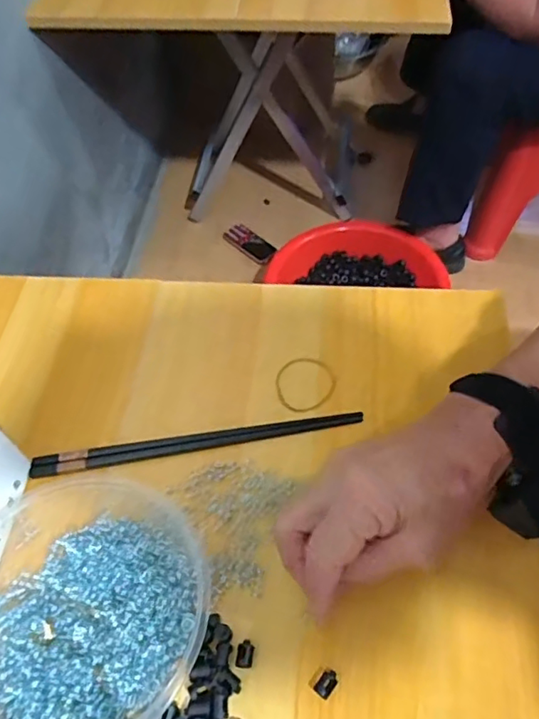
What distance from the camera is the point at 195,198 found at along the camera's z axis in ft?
4.425

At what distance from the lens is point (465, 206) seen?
1.112 m

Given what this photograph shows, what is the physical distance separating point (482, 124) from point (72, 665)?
3.298 feet

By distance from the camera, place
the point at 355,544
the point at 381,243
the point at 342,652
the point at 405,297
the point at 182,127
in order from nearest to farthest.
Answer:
the point at 355,544 → the point at 342,652 → the point at 405,297 → the point at 381,243 → the point at 182,127

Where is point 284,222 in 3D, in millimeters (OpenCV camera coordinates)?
(39, -327, 1346)

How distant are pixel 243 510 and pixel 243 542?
2.2 cm

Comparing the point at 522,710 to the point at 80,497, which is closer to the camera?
the point at 522,710

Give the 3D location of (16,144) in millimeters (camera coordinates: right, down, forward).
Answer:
(-359, -306, 832)

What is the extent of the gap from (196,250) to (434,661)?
112.5 cm

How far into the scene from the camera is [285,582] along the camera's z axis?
0.342 meters

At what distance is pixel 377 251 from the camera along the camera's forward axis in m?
1.130

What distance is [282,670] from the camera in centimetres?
31.5

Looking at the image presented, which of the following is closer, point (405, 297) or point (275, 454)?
point (275, 454)

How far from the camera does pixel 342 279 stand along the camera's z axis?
117.4 cm

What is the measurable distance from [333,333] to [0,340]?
0.283 m

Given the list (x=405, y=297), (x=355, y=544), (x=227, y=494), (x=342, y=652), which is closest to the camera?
(x=355, y=544)

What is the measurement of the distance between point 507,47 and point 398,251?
0.400m

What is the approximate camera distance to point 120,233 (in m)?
1.244

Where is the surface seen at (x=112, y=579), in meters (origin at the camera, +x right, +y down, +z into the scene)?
(-0.092, 0.130, 0.328)

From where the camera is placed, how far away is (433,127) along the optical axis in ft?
3.322

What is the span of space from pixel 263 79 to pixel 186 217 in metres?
0.383

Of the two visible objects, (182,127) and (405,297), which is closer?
(405,297)

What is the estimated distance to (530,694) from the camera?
294 millimetres
